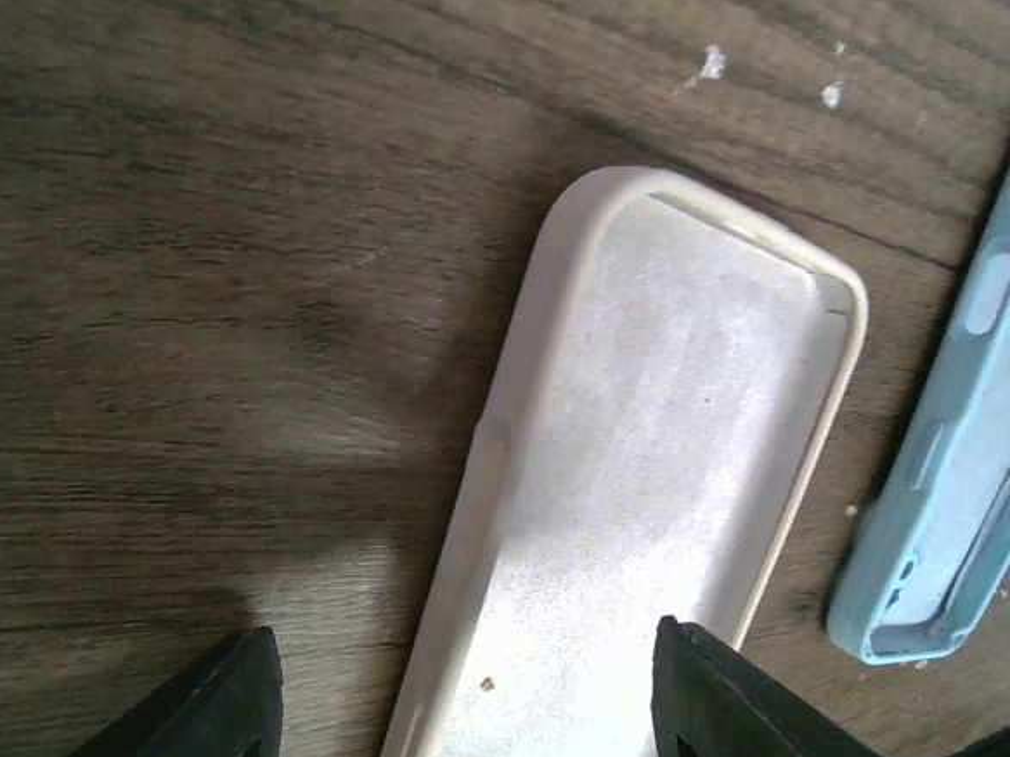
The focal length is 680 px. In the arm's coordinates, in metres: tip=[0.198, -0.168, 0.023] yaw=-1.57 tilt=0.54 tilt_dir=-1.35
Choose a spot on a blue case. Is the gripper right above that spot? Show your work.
Blue case: at (924, 575)
Going straight down, the gripper lands at: (415, 609)
Error right in the picture ≈ 0.166 m
Error up in the picture ≈ -0.048 m, after correcting for the viewing angle (in raw pixels, the point is above the landing spot)
Picture right, in the arm's axes = (cos(yaw), sin(yaw)) = (cos(-1.57), sin(-1.57)) = (0.001, -1.000)
Picture up, in the arm's axes = (-sin(yaw), cos(yaw)) = (1.000, 0.001)
Move = error right × picture right + error up × picture up = 0.166 × (0.001, -1.000) + (-0.048) × (1.000, 0.001) = (-0.048, -0.166) m
New position = tip + move = (0.198, -0.168) + (-0.048, -0.166) = (0.150, -0.334) m
Length of the move = √((-0.048)² + (-0.166)²) = 0.173 m
Lined up (within 0.02 m)? 0.173 ≥ 0.02, so no
